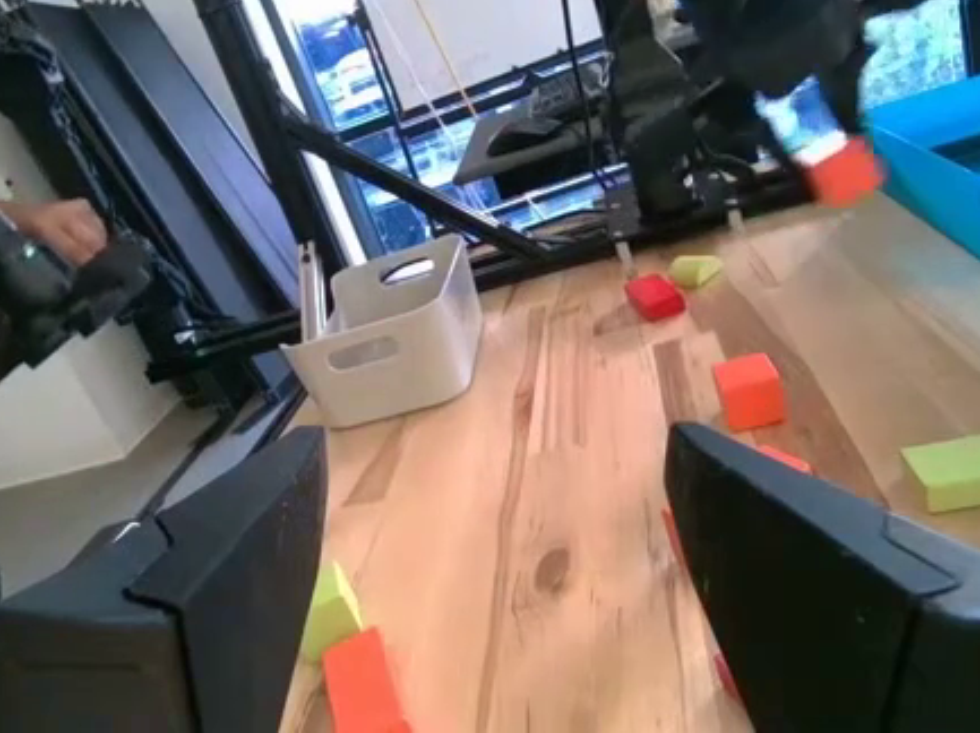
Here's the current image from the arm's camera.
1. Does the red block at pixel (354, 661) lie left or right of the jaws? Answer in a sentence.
To grasp the red block at pixel (354, 661), the jaws have to slide left.
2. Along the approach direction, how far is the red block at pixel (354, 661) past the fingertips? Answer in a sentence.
Projected onto the approach axis, the distance from the fingertips to the red block at pixel (354, 661) comes to 15.9 cm.
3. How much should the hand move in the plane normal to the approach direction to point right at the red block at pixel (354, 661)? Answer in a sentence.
To line the gripper up with the red block at pixel (354, 661) in its own frame, it should move 4.8 cm left and 20.1 cm down.
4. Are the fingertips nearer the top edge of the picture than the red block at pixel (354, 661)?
Yes.
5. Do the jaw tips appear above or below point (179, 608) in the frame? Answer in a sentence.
In the frame, the jaw tips are above point (179, 608).
